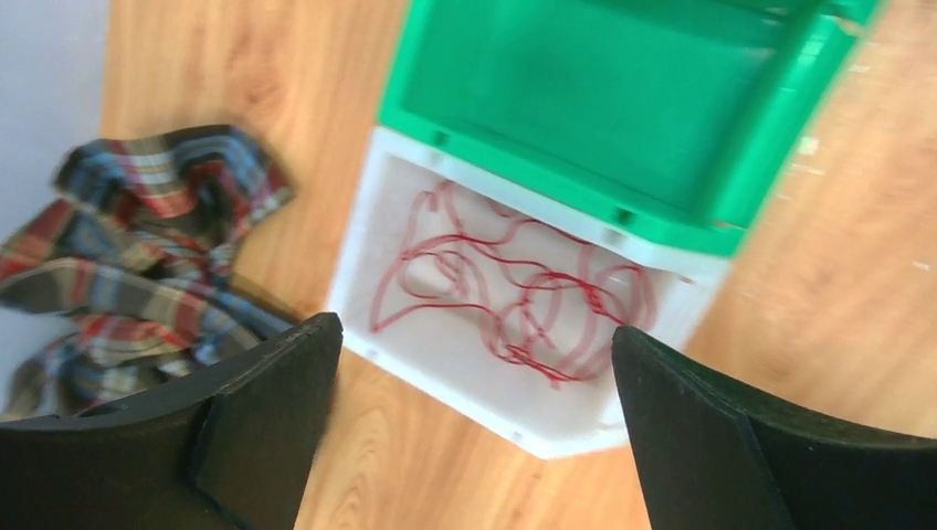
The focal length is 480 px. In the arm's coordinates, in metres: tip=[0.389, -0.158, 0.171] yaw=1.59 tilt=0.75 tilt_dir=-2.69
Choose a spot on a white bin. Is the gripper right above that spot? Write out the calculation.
White bin: pixel (434, 345)
Where the gripper would land: (571, 254)
Gap right in the picture ≈ -0.069 m
Gap up in the picture ≈ -0.053 m
Picture right, in the arm's axes = (cos(yaw), sin(yaw)) = (cos(1.59), sin(1.59)) = (-0.019, 1.000)
Picture up, in the arm's axes = (-sin(yaw), cos(yaw)) = (-1.000, -0.019)
Move = gap right × picture right + gap up × picture up = -0.069 × (-0.019, 1.000) + (-0.053) × (-1.000, -0.019) = (0.054, -0.068) m
Target = tip + move = (0.389, -0.158) + (0.054, -0.068) = (0.443, -0.226) m
Length of the move = √(0.054² + (-0.068)²) = 0.087 m
Lined up (within 0.02 m)? 0.087 ≥ 0.02, so no
